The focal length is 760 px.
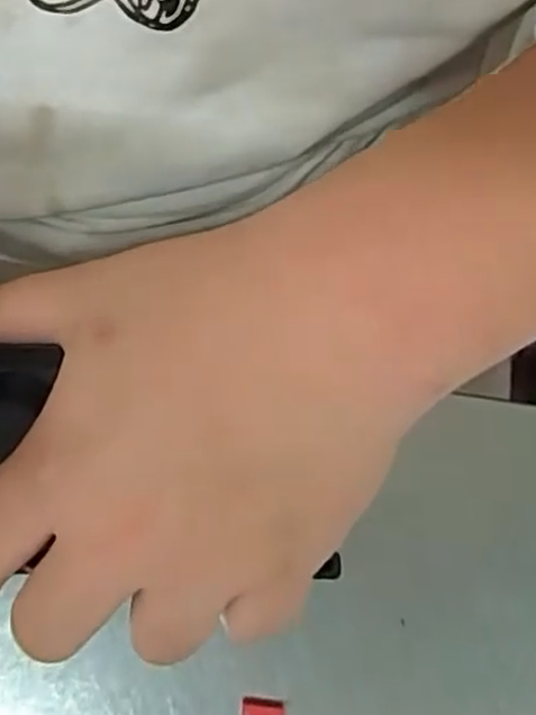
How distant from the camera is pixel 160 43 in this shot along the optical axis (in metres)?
0.223

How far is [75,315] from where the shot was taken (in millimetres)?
207

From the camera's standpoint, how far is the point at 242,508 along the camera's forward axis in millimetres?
185

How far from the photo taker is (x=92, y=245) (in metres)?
0.302

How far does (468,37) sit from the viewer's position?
231 mm

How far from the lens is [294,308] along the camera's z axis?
18.4cm

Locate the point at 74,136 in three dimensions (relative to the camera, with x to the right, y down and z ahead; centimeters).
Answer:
(-6.7, -7.6, 25.1)

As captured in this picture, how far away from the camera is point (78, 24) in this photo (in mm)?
221

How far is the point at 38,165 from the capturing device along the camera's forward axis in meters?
0.257

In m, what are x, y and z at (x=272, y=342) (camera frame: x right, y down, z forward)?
(0.001, -0.004, 0.182)

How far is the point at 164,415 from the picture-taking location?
0.587 ft
